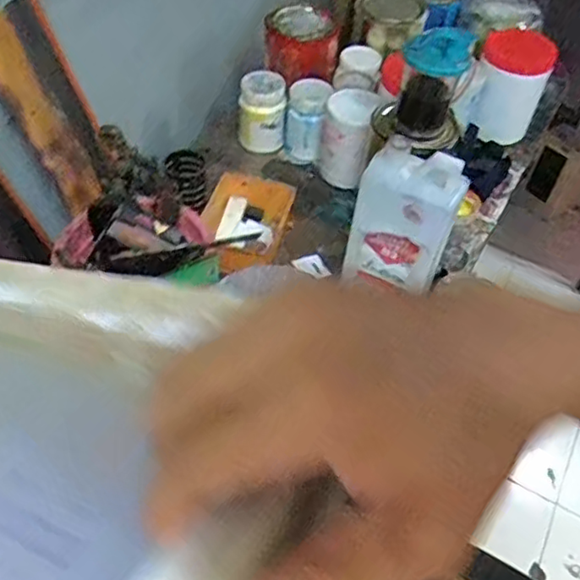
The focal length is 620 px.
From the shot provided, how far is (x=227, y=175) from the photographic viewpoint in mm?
798

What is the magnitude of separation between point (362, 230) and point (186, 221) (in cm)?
18.3

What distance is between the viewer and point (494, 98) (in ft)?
2.938

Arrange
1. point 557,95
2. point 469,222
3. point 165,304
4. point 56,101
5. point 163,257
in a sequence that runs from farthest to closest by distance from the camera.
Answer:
point 557,95 → point 469,222 → point 56,101 → point 163,257 → point 165,304

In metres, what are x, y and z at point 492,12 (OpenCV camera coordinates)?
(0.334, -0.459, 1.024)

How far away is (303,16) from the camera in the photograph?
0.897 m

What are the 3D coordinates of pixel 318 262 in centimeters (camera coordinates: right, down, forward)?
(3.5, -3.4, 77.7)

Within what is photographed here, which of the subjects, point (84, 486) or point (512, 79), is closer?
point (84, 486)

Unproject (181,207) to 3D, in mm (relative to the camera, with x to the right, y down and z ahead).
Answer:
(-112, -85, 641)

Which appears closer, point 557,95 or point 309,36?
point 309,36

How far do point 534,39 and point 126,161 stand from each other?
603 mm

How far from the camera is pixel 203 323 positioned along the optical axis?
0.270m

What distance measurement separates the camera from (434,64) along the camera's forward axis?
68.6 centimetres

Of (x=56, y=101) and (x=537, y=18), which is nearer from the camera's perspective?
(x=56, y=101)

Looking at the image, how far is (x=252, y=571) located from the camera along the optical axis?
169 mm

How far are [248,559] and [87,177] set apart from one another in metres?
0.624

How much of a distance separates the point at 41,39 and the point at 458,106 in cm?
57.1

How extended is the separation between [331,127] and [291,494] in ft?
2.335

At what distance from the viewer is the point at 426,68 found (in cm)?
69.5

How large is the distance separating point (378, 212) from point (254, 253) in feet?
0.603

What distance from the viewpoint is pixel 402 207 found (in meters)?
0.603

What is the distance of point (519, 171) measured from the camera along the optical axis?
0.907 metres

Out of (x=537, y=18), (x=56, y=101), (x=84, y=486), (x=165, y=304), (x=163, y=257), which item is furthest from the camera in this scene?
(x=537, y=18)
